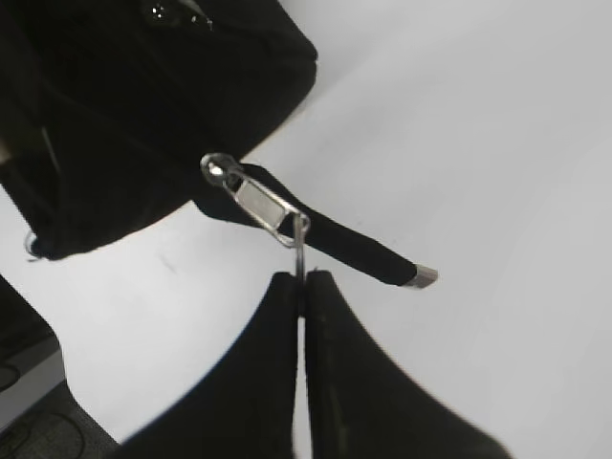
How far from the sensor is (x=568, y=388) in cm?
39.7

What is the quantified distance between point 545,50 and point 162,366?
1.242 ft

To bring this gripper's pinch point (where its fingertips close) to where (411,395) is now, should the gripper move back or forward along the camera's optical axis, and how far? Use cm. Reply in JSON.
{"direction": "back", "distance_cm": 5.2}

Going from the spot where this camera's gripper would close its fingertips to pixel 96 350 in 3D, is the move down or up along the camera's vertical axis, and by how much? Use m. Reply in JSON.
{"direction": "down", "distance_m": 0.075}

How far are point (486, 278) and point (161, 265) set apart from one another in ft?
0.832

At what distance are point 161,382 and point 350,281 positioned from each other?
16.0 cm

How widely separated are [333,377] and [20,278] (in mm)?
332

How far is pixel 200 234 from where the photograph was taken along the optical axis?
0.347m

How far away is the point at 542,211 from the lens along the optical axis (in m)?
0.379

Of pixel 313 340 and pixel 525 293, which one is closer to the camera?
pixel 313 340

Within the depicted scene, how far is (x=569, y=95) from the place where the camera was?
372 millimetres

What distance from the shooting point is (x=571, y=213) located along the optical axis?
0.382 metres

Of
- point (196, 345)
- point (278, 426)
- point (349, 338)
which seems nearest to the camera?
point (278, 426)

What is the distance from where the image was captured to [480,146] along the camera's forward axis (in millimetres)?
368

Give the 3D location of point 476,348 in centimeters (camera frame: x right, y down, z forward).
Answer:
(13.7, 11.1, 38.3)

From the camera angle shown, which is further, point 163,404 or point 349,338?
point 163,404

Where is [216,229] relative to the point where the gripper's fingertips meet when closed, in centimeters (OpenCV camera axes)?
(-6.7, -1.2, 22.7)

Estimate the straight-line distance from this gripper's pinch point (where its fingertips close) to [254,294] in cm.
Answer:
24.1

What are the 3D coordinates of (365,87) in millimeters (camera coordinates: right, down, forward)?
(43, -94, 353)

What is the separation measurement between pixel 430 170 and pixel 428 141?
0.023 meters

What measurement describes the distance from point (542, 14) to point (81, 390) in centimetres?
44.5

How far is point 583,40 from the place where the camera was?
1.208ft

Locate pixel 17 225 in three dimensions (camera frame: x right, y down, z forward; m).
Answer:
(-0.202, 0.009, 0.330)

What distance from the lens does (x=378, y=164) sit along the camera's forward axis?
14.15 inches

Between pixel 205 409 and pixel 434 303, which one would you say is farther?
pixel 434 303

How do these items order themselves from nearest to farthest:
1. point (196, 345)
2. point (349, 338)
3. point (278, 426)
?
point (278, 426) → point (349, 338) → point (196, 345)

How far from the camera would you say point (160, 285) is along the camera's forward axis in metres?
0.346
